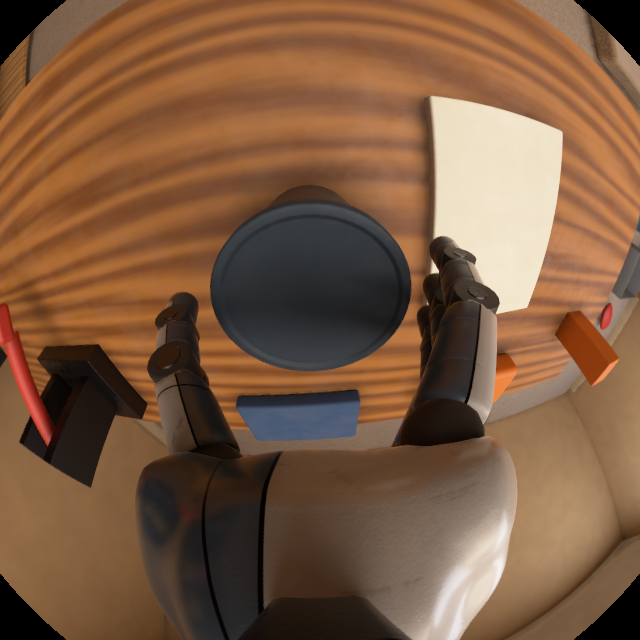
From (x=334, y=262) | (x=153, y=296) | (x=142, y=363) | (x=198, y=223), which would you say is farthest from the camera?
(x=142, y=363)

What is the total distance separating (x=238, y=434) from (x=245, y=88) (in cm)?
250.9

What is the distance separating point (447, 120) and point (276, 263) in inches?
7.38

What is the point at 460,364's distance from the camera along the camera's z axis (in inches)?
1.91

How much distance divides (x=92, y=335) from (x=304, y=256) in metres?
0.414

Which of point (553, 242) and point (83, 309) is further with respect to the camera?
point (83, 309)

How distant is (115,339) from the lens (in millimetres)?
291

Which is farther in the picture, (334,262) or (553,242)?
(553,242)

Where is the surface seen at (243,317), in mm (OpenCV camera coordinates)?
(-41, -1, 127)

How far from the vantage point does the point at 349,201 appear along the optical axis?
19.9 cm

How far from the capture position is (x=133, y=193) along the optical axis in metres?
0.170

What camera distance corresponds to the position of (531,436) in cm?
220.1

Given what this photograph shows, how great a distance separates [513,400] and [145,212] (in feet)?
11.087

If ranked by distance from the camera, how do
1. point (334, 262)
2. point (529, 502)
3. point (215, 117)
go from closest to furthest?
point (334, 262) < point (215, 117) < point (529, 502)

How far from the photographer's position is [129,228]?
0.192 m

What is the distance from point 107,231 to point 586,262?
69.0 cm

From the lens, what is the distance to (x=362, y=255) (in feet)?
0.353

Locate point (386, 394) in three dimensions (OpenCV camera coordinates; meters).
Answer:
(0.114, 0.128, 0.399)

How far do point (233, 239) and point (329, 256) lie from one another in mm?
43

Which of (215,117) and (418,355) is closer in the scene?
(215,117)

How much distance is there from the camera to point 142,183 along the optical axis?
166 millimetres

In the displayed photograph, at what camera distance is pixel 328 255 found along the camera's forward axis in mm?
107

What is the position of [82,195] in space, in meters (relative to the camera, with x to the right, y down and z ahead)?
(-0.262, -0.137, 0.154)
